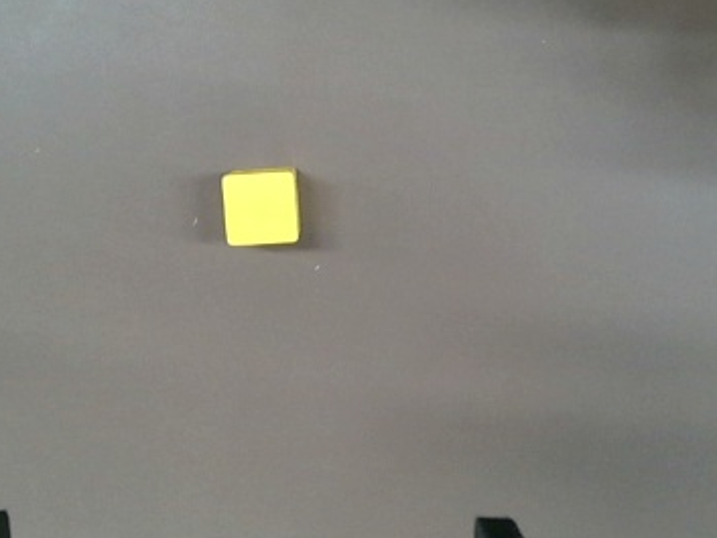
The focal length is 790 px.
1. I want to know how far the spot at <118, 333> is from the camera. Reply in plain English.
23.8 inches.
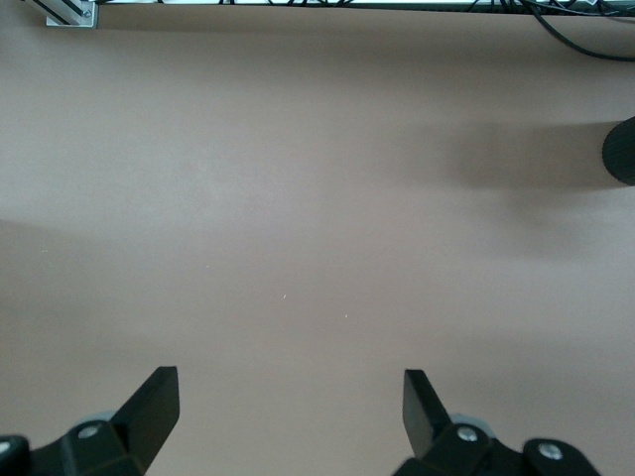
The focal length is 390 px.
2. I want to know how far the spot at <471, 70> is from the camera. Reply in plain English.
22.3 inches.
